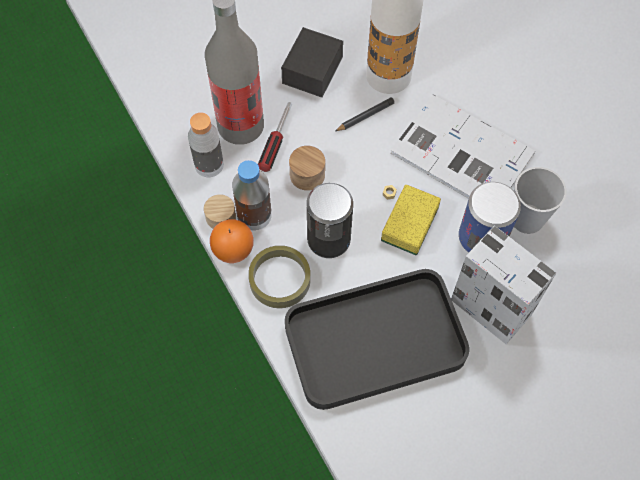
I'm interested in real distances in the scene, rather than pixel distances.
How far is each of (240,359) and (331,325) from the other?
82.8 cm

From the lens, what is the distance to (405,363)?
129.8 cm

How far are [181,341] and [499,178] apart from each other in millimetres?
988

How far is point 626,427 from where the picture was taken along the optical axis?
126.2 cm

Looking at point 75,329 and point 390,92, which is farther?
point 75,329

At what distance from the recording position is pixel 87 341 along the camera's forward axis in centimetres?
212.9

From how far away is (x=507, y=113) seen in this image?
1.486m

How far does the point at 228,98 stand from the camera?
1.344 metres

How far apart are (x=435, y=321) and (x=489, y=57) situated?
0.489 metres

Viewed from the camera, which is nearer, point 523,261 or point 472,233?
point 523,261

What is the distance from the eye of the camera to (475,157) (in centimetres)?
143.8

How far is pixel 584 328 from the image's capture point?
1325 mm

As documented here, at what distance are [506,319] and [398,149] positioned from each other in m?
0.343

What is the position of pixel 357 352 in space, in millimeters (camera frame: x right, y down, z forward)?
(54, 161, 1304)

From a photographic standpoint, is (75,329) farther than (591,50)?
Yes

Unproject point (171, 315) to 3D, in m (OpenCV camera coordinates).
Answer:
(-0.351, 0.179, 2.158)

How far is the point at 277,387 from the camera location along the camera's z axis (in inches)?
81.98
